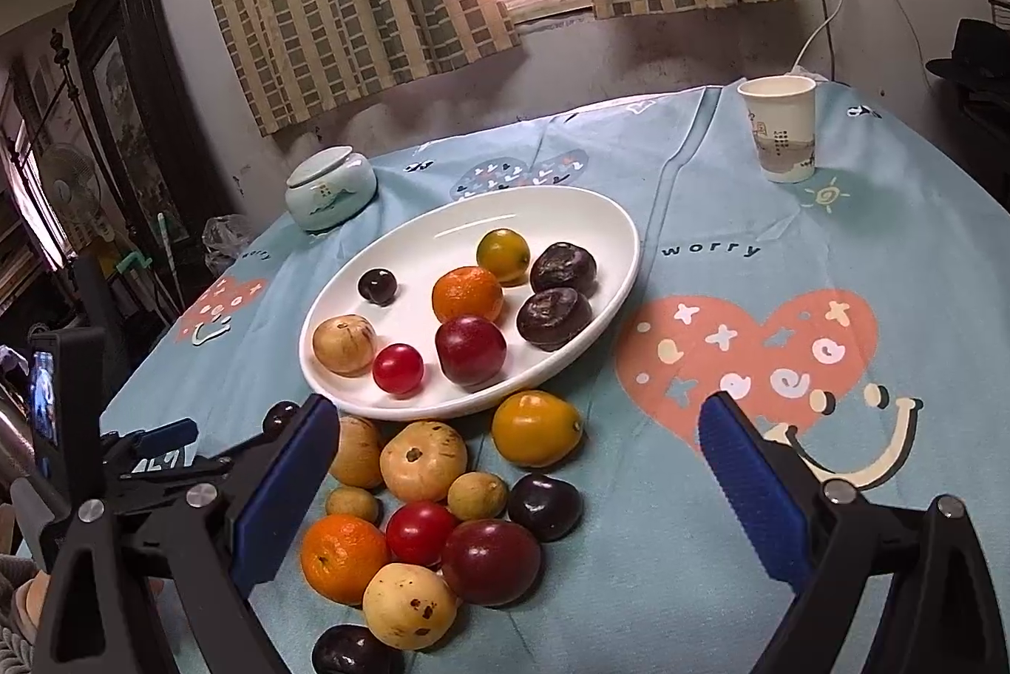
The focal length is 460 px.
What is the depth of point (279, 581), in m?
0.178
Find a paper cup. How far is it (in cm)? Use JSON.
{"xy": [780, 103], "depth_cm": 30.9}
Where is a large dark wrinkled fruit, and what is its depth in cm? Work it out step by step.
Pixel: (550, 317)
Opposite edges: (525, 341), (579, 293)
Span in the image = sqrt((579 - 525)^2 + (341 - 293)^2) = 72 px
Physical span ≈ 4.2 cm
Distance = focal length * physical span / span in the image = 460 * 4.2 / 72 = 26.8 cm
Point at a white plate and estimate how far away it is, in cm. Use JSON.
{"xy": [439, 240], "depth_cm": 41.6}
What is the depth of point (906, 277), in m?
0.209
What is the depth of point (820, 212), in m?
0.293
